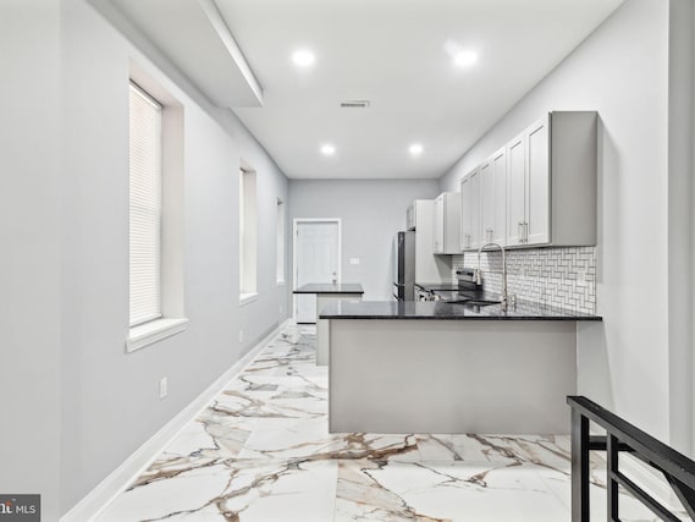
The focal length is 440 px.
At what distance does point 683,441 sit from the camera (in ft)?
6.83

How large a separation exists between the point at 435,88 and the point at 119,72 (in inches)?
98.4

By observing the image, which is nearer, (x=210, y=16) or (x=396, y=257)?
(x=210, y=16)

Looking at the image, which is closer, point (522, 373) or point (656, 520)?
point (656, 520)

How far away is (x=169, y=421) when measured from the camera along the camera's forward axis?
2.86 m

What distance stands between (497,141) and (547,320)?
2588 mm

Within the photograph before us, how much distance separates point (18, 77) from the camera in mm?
1537

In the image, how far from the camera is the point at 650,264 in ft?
7.31

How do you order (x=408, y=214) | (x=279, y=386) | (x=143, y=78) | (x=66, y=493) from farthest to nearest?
(x=408, y=214) > (x=279, y=386) > (x=143, y=78) > (x=66, y=493)

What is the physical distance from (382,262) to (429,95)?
4353mm

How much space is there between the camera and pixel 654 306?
2.19 m

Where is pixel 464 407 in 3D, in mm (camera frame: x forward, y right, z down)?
(2968, 798, 996)

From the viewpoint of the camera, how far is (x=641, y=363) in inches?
90.4

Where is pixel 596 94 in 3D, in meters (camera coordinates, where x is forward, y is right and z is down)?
(2.74, 1.57, -1.04)

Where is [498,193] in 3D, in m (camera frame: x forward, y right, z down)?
(3.70, 1.28, -0.57)

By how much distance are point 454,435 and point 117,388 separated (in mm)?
2095

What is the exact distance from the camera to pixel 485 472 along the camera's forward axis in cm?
243

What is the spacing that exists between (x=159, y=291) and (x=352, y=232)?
5.18m

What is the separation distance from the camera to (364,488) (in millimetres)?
2250

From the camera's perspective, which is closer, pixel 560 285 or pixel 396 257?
pixel 560 285

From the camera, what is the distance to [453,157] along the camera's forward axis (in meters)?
6.24

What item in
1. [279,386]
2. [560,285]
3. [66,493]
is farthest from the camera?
[279,386]

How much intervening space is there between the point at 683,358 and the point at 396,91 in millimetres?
2858
